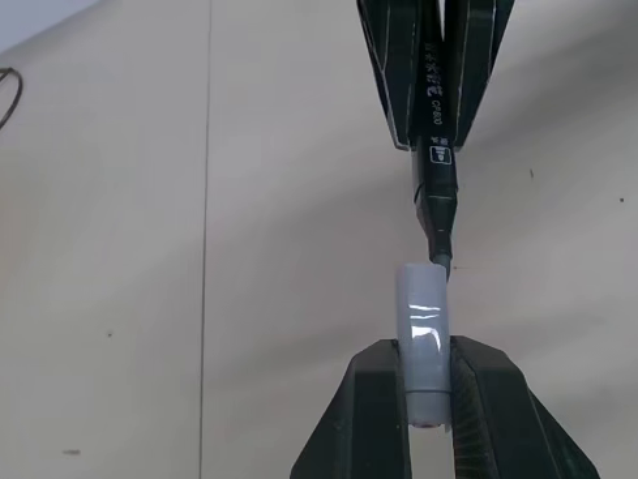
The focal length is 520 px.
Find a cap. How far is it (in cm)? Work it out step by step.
Position in the image: (423, 337)
Opposite edges: (420, 263), (427, 427)
Size in pixels = √((427 − 420)² + (427 − 263)²) = 164 px
Actual size ≈ 3.1 cm
Depth = focal length × actual size ÷ size in pixels = 520 × 3.1 ÷ 164 = 9.8 cm
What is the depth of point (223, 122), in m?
0.352
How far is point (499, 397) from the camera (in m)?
0.074
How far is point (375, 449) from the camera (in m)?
0.067
